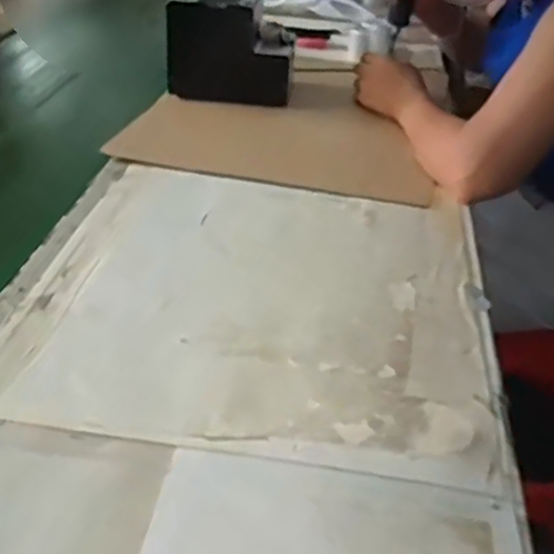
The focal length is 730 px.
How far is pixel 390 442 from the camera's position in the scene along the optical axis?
0.536 meters

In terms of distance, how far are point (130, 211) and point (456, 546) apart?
491 millimetres

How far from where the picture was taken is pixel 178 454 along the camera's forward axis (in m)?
0.512

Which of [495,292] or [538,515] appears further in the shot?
[538,515]

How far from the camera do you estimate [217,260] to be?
0.719m

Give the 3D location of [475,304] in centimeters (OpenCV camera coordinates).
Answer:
(18.5, 2.5, 68.9)

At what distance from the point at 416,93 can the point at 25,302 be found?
61.8 cm

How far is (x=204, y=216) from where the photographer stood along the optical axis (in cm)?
78.9

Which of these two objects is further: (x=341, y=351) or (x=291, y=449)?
(x=341, y=351)

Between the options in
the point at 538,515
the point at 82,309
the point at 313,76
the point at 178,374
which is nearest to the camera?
the point at 178,374

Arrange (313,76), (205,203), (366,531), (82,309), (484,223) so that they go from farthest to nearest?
1. (313,76)
2. (484,223)
3. (205,203)
4. (82,309)
5. (366,531)

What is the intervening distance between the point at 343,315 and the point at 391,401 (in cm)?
11.1

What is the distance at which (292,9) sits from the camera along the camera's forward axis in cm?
157.5

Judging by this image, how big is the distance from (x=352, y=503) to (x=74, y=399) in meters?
0.220

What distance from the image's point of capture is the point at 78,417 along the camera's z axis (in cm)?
53.5

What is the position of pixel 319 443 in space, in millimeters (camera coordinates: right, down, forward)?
(30, 119, 531)

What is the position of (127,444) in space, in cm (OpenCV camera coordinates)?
(-10.6, 11.9, 51.8)

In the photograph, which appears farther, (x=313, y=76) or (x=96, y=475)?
(x=313, y=76)

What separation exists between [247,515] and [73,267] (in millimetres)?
346

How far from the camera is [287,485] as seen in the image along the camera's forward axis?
495mm

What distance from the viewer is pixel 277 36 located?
42.22 inches

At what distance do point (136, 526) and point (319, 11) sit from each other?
1.289 meters

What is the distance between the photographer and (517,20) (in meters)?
1.027
